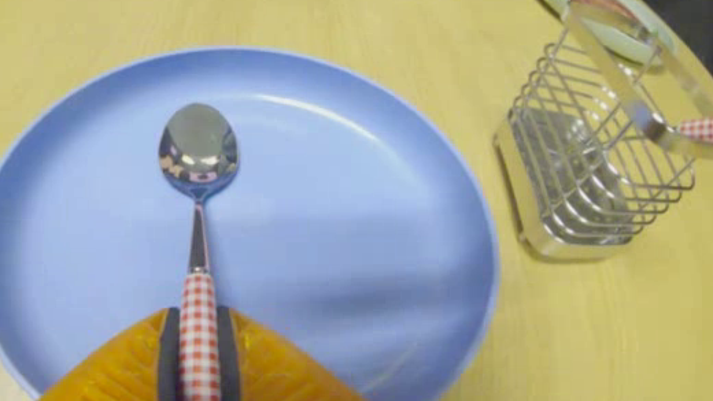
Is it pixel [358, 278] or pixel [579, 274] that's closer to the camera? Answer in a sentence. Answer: Pixel [358, 278] is nearer the lens.
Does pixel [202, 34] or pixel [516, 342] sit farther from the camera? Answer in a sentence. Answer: Pixel [202, 34] is farther.
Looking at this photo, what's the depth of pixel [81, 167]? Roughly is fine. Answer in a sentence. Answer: The depth is 176 millimeters.
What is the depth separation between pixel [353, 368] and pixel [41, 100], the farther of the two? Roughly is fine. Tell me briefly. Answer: Roughly 46 millimeters farther from the camera.
